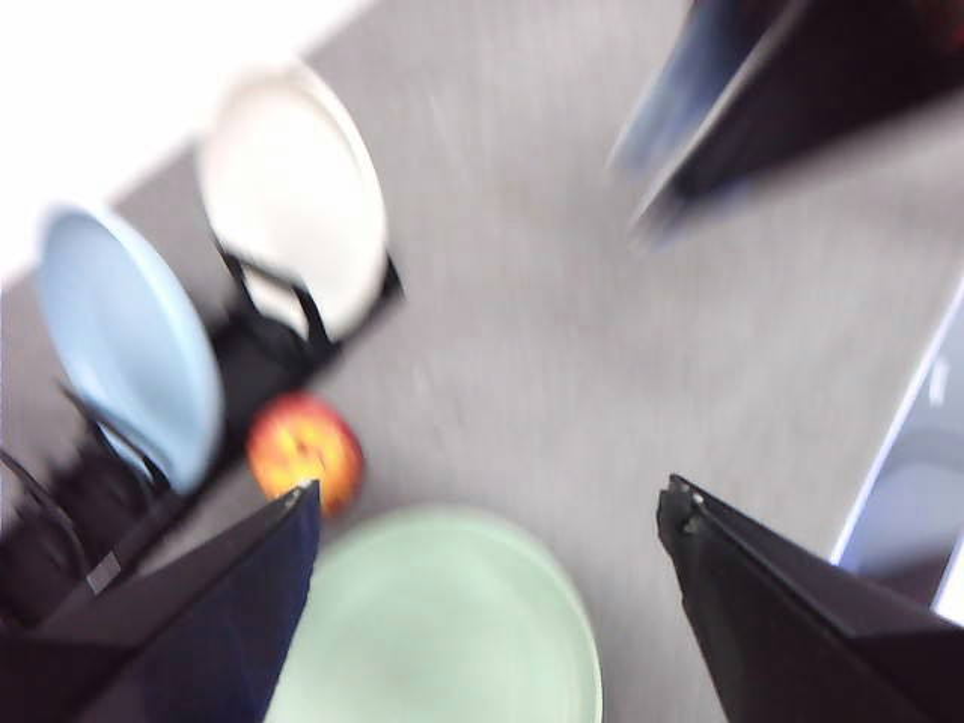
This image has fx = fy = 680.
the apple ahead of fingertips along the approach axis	27 centimetres
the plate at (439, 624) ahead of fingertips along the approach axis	21 centimetres
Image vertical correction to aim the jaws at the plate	down
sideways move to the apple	12 centimetres to the left
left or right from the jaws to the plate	left
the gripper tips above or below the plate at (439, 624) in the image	above
